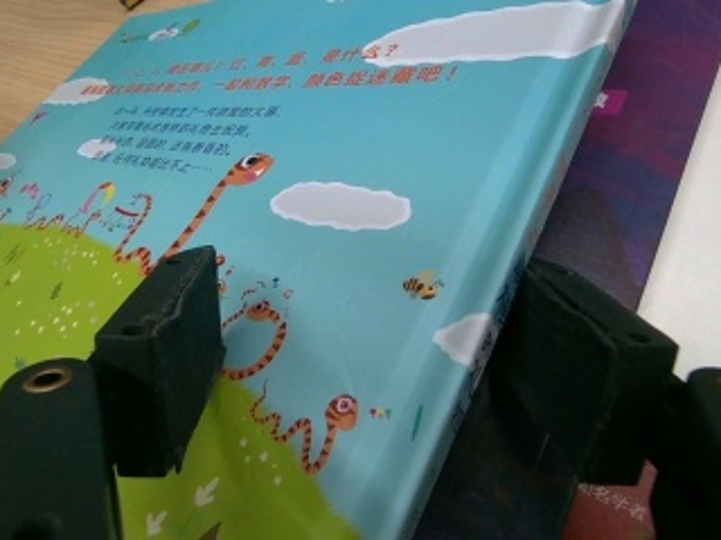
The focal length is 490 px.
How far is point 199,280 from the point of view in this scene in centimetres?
8.0

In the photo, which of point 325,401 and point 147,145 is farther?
point 147,145

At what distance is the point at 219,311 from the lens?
95mm

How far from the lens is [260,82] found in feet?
0.533

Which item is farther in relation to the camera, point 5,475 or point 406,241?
point 406,241

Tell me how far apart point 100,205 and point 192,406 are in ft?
0.367

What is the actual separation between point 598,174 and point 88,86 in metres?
0.226

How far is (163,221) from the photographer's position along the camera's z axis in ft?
0.426

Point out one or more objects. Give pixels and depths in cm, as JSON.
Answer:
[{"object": "purple book", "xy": [634, 169], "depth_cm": 13.9}]

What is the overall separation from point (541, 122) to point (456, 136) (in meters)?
0.016

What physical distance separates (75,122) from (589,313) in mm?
221

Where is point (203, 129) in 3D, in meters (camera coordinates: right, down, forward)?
(-0.052, -0.047, 0.159)

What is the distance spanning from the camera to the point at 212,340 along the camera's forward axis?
0.274 feet

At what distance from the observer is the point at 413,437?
0.068 meters

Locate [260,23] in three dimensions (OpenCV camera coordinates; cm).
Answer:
(-4.1, -10.1, 19.6)

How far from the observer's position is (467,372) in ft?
0.241

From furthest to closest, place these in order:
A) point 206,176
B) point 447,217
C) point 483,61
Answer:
point 206,176
point 483,61
point 447,217

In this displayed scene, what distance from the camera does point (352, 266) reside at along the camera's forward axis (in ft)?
0.293
